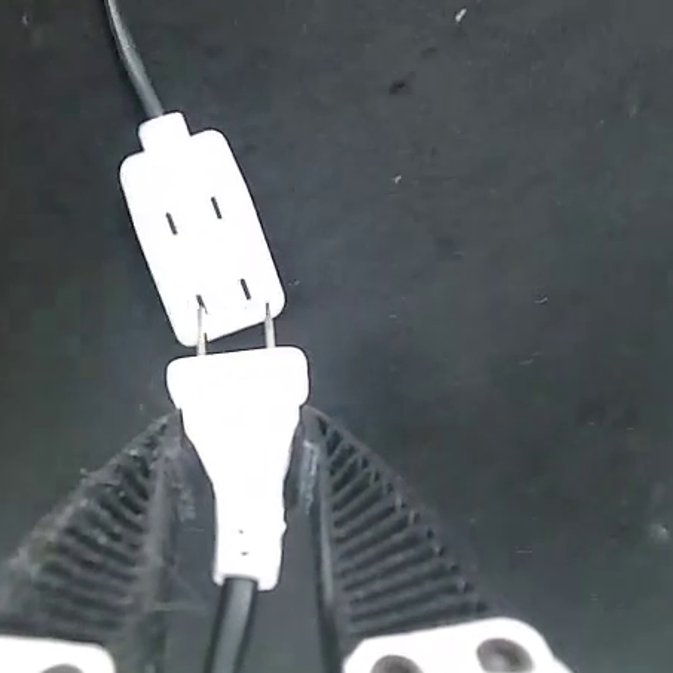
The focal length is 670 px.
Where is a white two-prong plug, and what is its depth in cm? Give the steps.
Location: (239, 446)
Edges: (237, 351), (237, 577)
Apparent span = 577 - 351 = 226 px
Actual span: about 4.1 cm
Distance from the camera = focal length * actual span / apparent span = 670 * 4.1 / 226 = 12.2 cm
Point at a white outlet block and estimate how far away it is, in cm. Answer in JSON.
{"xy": [199, 231], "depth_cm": 16.9}
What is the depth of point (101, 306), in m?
0.187
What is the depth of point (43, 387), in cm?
19.0
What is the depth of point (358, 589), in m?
0.089
